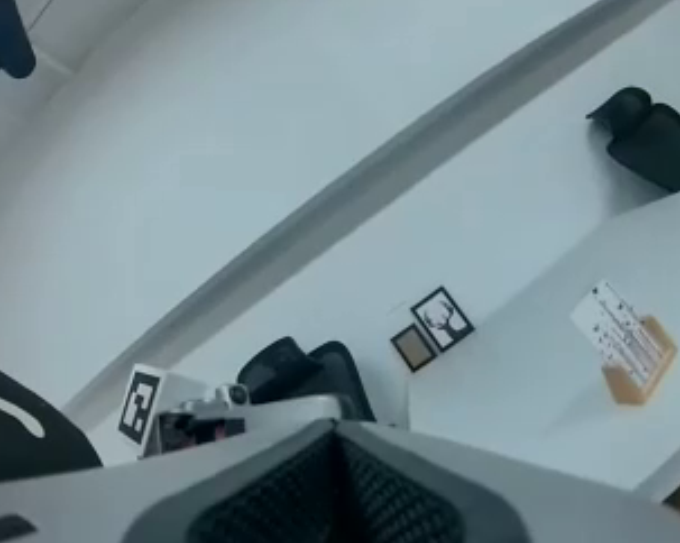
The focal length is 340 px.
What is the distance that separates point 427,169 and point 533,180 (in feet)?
1.327

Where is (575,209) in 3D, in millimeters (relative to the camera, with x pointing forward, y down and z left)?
(1106, -229, -884)

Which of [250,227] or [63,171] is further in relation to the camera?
[63,171]

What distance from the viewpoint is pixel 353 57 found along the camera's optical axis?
1146 mm

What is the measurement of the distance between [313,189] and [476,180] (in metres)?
0.604

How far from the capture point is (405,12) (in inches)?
43.93

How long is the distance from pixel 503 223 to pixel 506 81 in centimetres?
58.0

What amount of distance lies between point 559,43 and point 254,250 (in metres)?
1.521

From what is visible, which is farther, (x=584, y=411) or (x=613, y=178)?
(x=613, y=178)

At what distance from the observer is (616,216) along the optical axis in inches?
39.10

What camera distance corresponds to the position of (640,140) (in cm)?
93.4

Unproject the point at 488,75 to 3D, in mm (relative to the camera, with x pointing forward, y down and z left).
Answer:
(1078, -722, -542)

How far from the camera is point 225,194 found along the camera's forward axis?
47.86 inches

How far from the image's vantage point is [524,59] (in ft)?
3.653

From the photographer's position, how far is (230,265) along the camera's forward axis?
1228mm

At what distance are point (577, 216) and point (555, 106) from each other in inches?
17.82

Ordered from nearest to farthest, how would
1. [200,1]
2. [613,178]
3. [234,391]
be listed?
[234,391] → [613,178] → [200,1]

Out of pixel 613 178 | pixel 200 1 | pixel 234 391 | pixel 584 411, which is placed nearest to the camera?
pixel 234 391

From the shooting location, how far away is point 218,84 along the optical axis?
4.077 ft

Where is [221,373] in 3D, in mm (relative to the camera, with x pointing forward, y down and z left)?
(1336, 421, 490)

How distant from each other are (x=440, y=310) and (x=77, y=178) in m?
1.727

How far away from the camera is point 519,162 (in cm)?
115.1

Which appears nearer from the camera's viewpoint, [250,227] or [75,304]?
[250,227]
